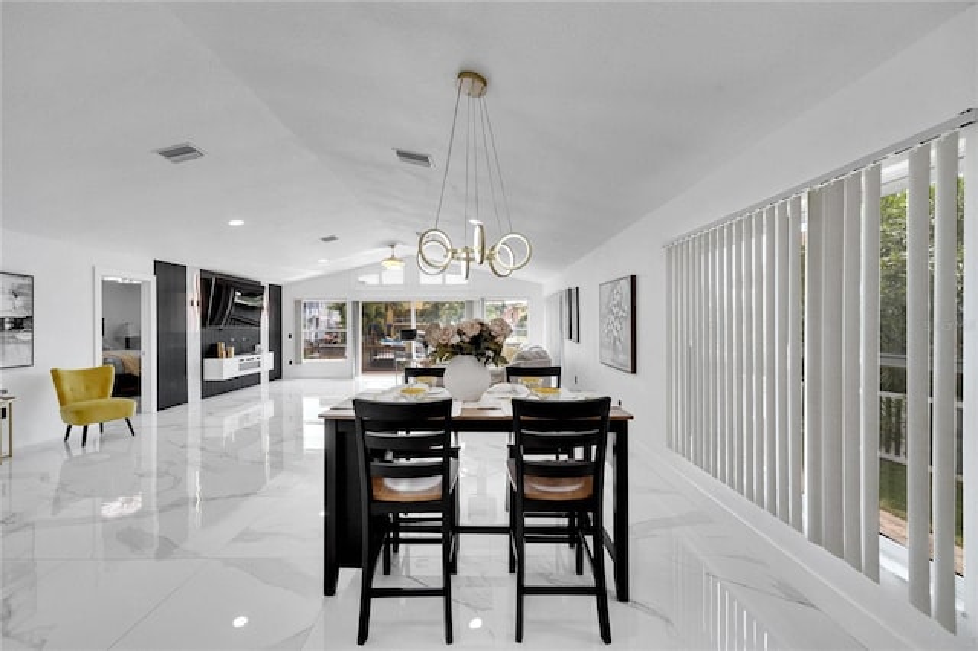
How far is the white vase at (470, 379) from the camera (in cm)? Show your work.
Opposite edges: (466, 354), (466, 403)
Actual size ≈ 27.8 cm
Apparent size = 403 − 354 = 49 px
Focal length ≈ 480 px
Depth = focal length × actual size ÷ apparent size = 480 × 27.8 ÷ 49 = 272.3 cm
